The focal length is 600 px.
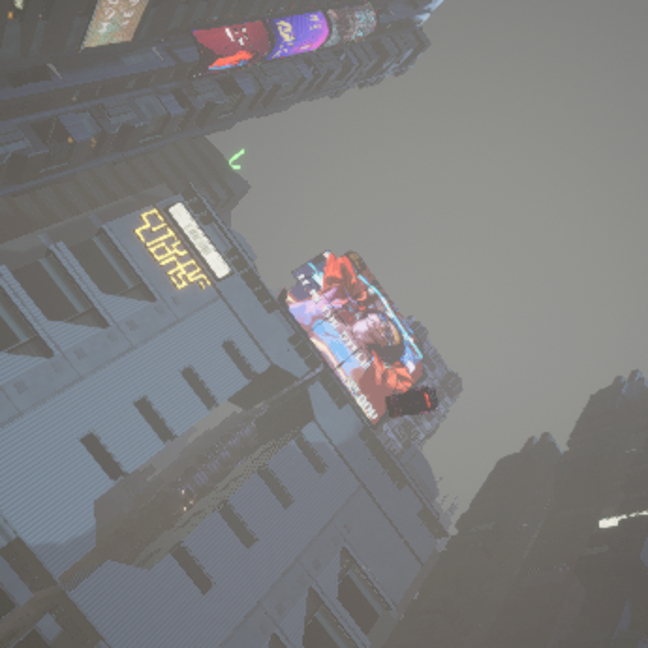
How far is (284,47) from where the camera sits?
7933 centimetres

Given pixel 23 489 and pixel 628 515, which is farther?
pixel 628 515

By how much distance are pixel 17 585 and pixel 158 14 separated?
52.3 m

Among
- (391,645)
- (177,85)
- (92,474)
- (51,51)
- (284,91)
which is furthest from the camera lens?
(284,91)

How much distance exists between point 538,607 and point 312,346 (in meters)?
36.7

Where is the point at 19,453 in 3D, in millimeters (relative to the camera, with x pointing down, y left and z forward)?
(10534, 24295, 46411)

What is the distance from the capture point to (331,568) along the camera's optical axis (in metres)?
58.5

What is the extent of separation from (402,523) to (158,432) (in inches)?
1183

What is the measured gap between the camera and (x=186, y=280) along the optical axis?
63.6 metres

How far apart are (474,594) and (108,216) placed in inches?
2333

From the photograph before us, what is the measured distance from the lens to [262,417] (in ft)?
242

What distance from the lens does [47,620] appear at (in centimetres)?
4216

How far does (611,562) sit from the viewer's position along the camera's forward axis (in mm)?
49774

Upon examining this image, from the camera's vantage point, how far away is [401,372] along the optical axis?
253 feet

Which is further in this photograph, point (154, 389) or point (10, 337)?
point (154, 389)

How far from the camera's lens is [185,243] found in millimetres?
65598

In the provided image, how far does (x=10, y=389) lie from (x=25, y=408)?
1.92m

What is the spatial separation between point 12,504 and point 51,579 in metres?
6.55

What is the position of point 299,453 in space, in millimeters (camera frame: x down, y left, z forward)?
(14046, 2650, 62335)

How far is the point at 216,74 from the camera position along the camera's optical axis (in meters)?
71.0

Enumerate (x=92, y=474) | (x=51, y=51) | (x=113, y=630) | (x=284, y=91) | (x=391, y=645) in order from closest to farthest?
(x=113, y=630)
(x=92, y=474)
(x=51, y=51)
(x=391, y=645)
(x=284, y=91)

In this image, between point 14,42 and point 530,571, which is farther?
point 530,571

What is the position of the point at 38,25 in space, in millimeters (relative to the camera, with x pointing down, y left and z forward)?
(-23419, 22966, 51225)
